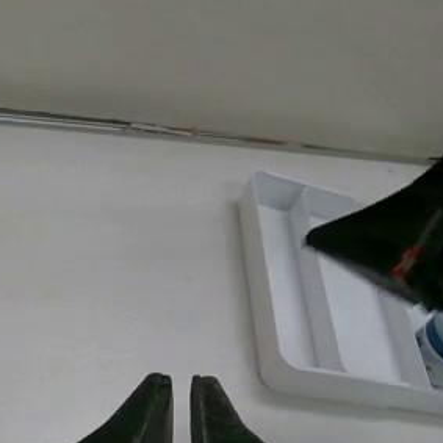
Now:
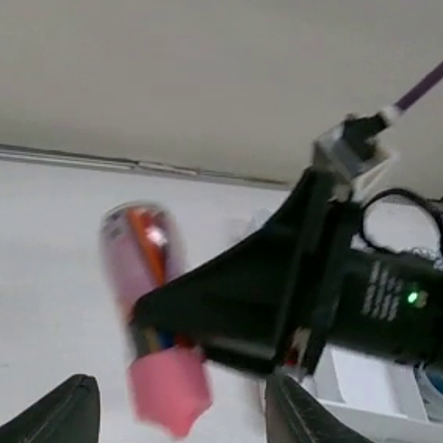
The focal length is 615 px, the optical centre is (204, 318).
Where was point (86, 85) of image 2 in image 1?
[73, 41]
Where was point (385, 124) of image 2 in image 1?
moved
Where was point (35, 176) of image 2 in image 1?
[21, 139]
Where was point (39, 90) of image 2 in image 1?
[23, 47]
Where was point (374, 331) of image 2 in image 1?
moved
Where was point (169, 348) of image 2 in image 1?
moved
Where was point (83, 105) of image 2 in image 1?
[70, 63]
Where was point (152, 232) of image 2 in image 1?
moved
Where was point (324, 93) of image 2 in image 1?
[324, 46]
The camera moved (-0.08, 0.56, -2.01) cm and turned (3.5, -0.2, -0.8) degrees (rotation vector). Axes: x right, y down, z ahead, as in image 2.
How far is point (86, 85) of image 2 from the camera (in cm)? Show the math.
Same point in image 1: (73, 41)
Lens distortion: small
With the camera's turn undone = (73, 41) rotated by (-3.5, 0.2, 0.8) degrees = (82, 83)
Parallax in x = 82 − 86 = -4 px, too small to triangulate
Depth ≈ 67.5 cm
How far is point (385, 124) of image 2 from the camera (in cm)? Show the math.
Same point in image 1: it moved, so can't triangulate
Depth ≈ 36.1 cm
